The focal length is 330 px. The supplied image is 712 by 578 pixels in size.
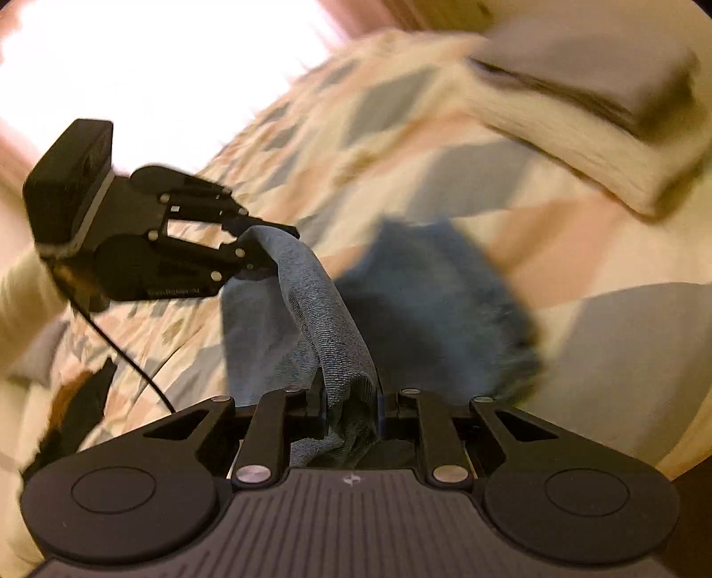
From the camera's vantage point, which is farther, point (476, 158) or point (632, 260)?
point (476, 158)

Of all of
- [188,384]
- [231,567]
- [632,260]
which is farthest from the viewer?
[188,384]

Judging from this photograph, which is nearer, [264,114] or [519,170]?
[519,170]

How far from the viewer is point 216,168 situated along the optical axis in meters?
1.092

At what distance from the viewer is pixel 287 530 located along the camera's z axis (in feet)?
0.137

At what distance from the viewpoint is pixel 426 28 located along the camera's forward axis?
1455 millimetres

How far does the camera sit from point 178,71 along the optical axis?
4.407 ft

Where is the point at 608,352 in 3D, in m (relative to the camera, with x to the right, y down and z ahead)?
(0.156, 0.033, 0.156)

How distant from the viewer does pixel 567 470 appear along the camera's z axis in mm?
50

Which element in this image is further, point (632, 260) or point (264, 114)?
point (264, 114)

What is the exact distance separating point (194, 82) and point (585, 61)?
1947 millimetres

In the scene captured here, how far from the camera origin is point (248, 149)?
940 millimetres

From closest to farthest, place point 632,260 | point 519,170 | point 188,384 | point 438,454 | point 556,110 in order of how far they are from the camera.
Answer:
1. point 438,454
2. point 632,260
3. point 556,110
4. point 519,170
5. point 188,384

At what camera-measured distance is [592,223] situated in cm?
22.2

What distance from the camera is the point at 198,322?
1.831 feet

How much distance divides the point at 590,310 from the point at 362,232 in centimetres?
27.8

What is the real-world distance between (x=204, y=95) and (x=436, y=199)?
1826 mm

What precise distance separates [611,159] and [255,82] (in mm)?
1914

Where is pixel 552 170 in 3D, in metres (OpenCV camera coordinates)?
(0.207, -0.132, 0.277)

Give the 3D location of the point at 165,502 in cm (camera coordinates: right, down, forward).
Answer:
(-3.2, 3.5, 4.3)

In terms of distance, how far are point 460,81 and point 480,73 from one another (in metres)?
0.161

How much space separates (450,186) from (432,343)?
201 mm

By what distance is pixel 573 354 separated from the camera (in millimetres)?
172
